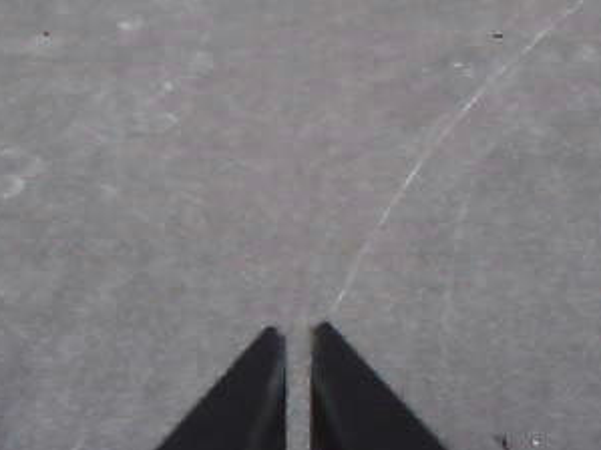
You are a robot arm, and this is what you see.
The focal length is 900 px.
Q1. What's the z-distance of the spot at (214, 73) from the camera?
A1. 423 millimeters.

Q2. Quick check: how far is the spot at (115, 129) from the spot at (214, 73)?
A2. Close to 64 millimeters.

Q3. Is the spot at (348, 242) nearer the camera than the spot at (115, 129), or is it the reverse?
A3. That's the spot at (348, 242).

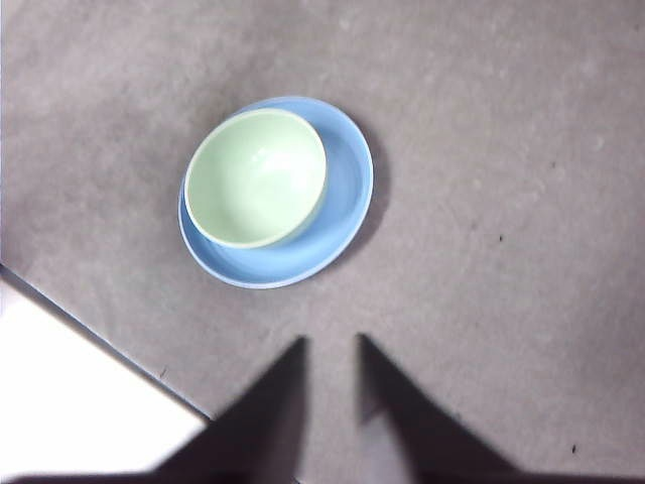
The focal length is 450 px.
Q4. What's the z-distance of the spot at (290, 79) from the camera?
A4. 517 millimeters.

Q5. Quick check: how far is the spot at (298, 260) from the spot at (290, 79)?
A5. Close to 224 millimeters.

Q6. Is the spot at (550, 96) nearer the camera than the spot at (148, 200), or is it the reverse?
A6. That's the spot at (550, 96).

